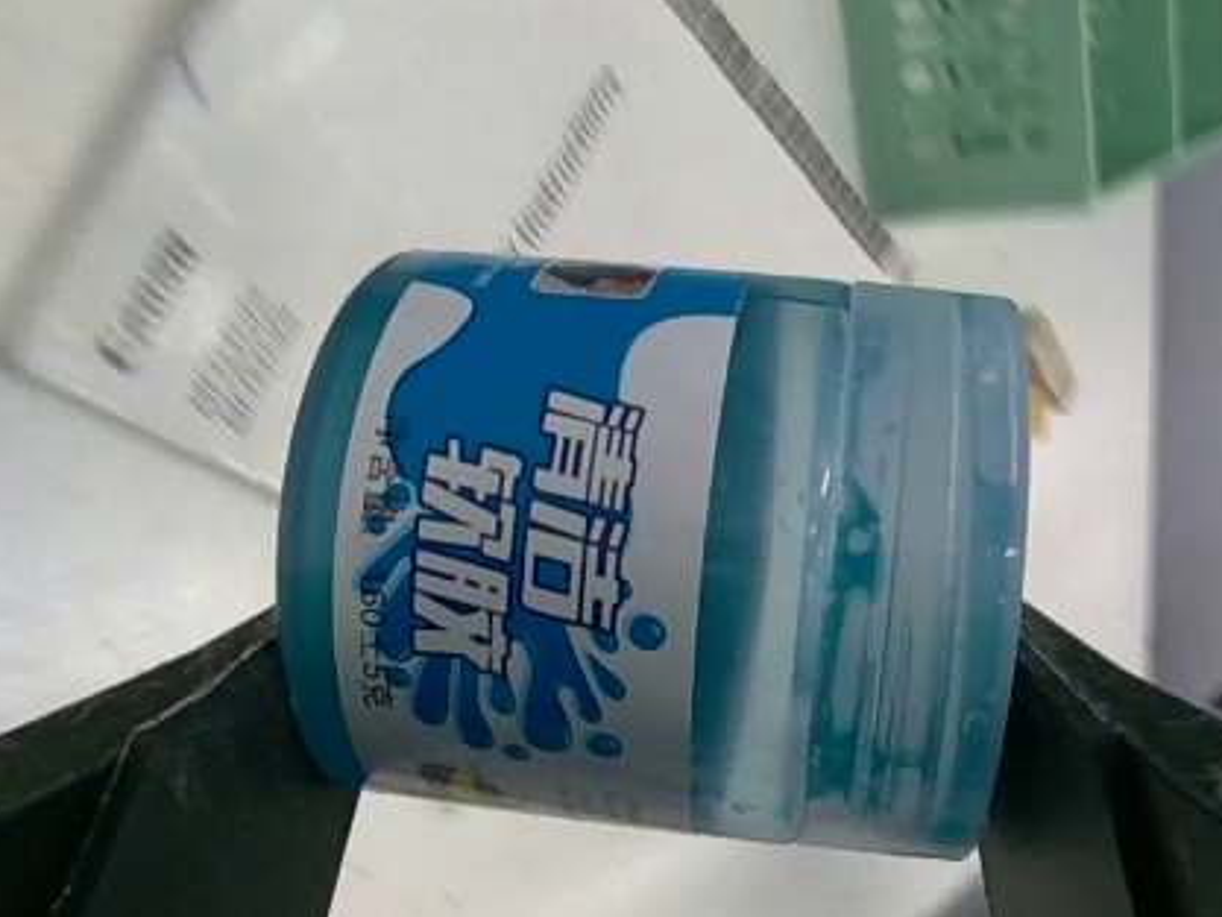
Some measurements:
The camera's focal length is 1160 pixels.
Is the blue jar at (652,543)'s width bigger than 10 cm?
no
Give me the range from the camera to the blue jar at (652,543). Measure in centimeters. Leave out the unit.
9.7
